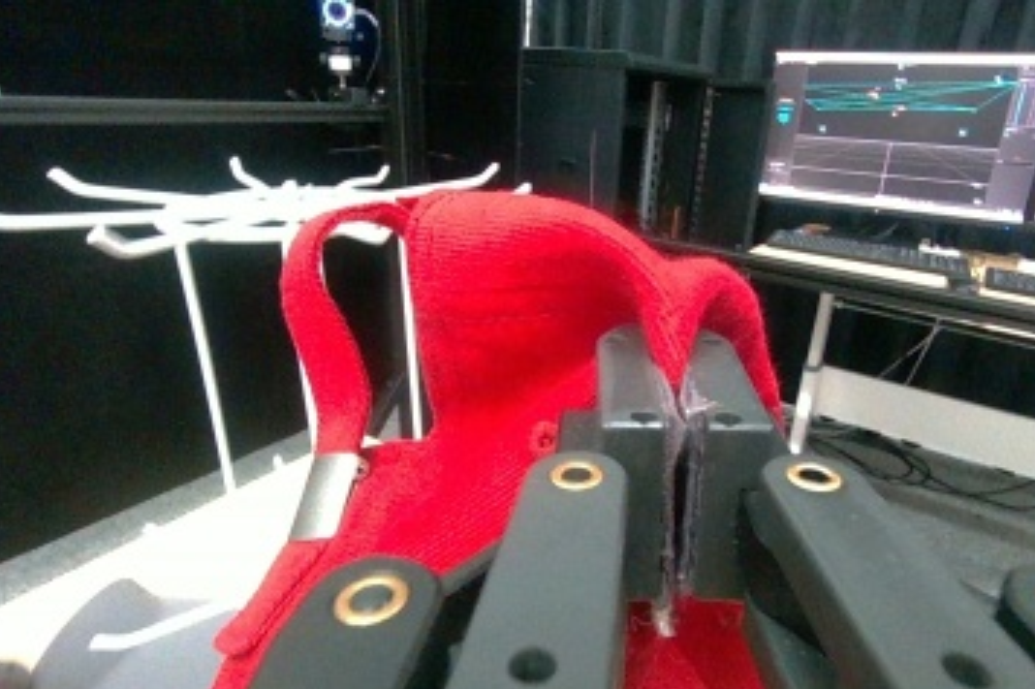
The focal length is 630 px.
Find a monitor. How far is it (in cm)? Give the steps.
Pixel: (905, 132)
Edges: (904, 210), (919, 53)
Apparent span = sqrt((919 - 904)**2 + (210 - 53)**2) = 158 px
True span ~ 34.2 cm
Depth = focal length * true span / apparent span = 630 * 34.2 / 158 = 136.4 cm
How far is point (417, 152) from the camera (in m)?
1.505
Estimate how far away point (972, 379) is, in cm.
192.2
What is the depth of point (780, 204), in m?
1.782
